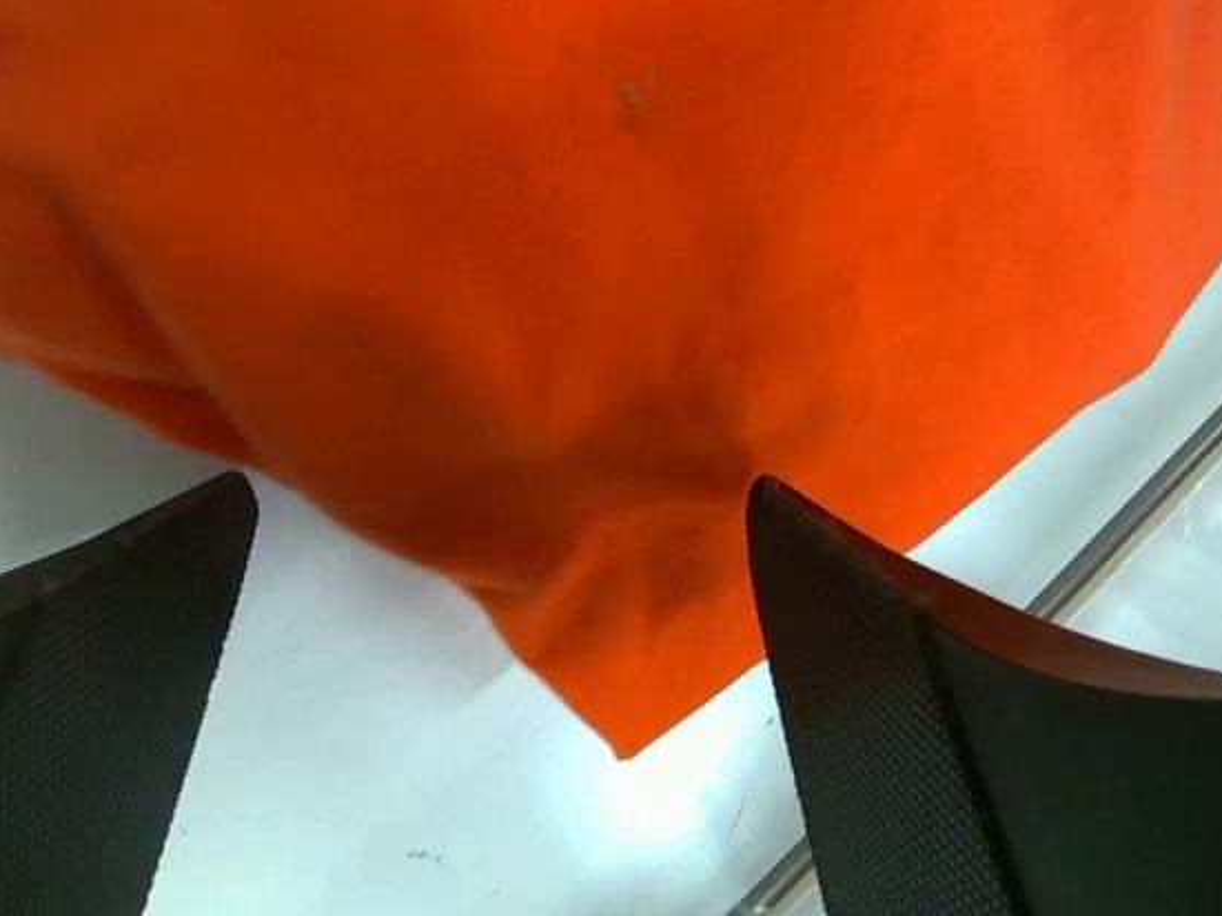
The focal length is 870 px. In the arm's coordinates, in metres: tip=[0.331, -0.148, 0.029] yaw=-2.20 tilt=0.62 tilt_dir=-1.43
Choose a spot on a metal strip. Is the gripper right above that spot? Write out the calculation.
Metal strip: at (1145, 506)
Spot straight below the gripper: (492, 489)
Error right in the image: about 0.286 m
Error up in the image: about -0.105 m
Image right, in the arm's axes = (cos(yaw), sin(yaw)) = (cos(-2.20), sin(-2.20)) = (-0.589, -0.808)
Image up, in the arm's axes = (-sin(yaw), cos(yaw)) = (0.808, -0.589)
Move = error right * image right + error up * image up = 0.286 * (-0.589, -0.808) + (-0.105) * (0.808, -0.589) = (-0.253, -0.169) m
Goal = tip + move = (0.331, -0.148) + (-0.253, -0.169) = (0.078, -0.317) m
Length of the move = sqrt((-0.253)^2 + (-0.169)^2) = 0.304 m
Lined up (within 0.02 m)? 0.304 >= 0.02, so no
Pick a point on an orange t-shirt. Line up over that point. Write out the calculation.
Orange t-shirt: at (515, 200)
Spot straight below the gripper: (492, 489)
Error right in the image: about -0.001 m
Error up in the image: about 0.052 m
Image right, in the arm's axes = (cos(yaw), sin(yaw)) = (cos(-2.20), sin(-2.20)) = (-0.589, -0.808)
Image up, in the arm's axes = (-sin(yaw), cos(yaw)) = (0.808, -0.589)
Move = error right * image right + error up * image up = -0.001 * (-0.589, -0.808) + 0.052 * (0.808, -0.589) = (0.043, -0.030) m
Goal = tip + move = (0.331, -0.148) + (0.043, -0.030) = (0.374, -0.178) m
Length of the move = sqrt(0.043^2 + (-0.030)^2) = 0.052 m
Lined up already (within 0.02 m)? 0.052 >= 0.02, so no
